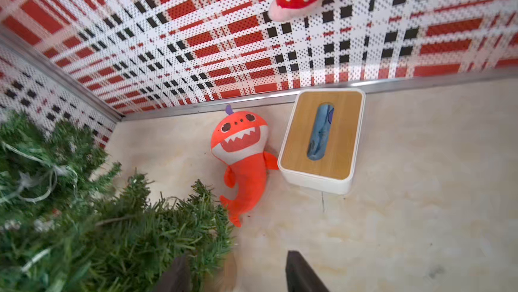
For alignment with the tree, what lateral step should the arm take?
Left by 11.6 centimeters.
Estimate how far the wood-lidded tissue box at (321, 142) sits to the left or right of the gripper tips.
Right by 15.1 centimeters.
What's the horizontal offset of the orange shark plush from the tool tip in this view?
Right by 1.0 centimeters.
After a 20 centimeters push forward along its pointing axis, is the end effector still shy of the wood-lidded tissue box?
Yes.
